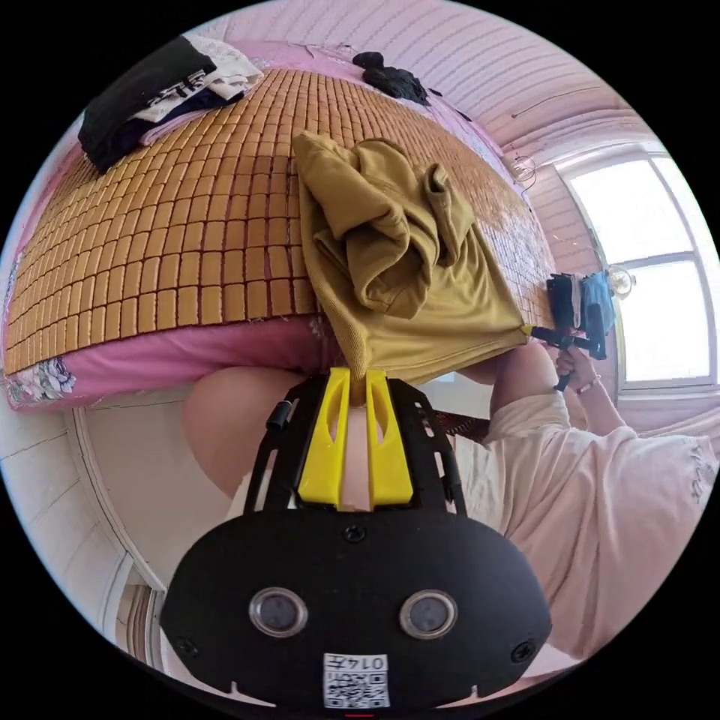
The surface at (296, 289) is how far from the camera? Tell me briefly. In this image, the depth of the surface at (296, 289) is roughly 0.223 meters.
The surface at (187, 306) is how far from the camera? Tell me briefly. In this image, the depth of the surface at (187, 306) is roughly 0.170 meters.
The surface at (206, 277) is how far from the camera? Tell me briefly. In this image, the depth of the surface at (206, 277) is roughly 0.180 meters.
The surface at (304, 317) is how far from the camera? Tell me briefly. In this image, the depth of the surface at (304, 317) is roughly 0.233 meters.
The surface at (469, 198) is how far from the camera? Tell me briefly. In this image, the depth of the surface at (469, 198) is roughly 0.439 meters.
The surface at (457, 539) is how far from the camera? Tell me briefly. In this image, the depth of the surface at (457, 539) is roughly 0.043 meters.
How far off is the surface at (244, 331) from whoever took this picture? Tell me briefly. The surface at (244, 331) is at a depth of 0.205 meters.
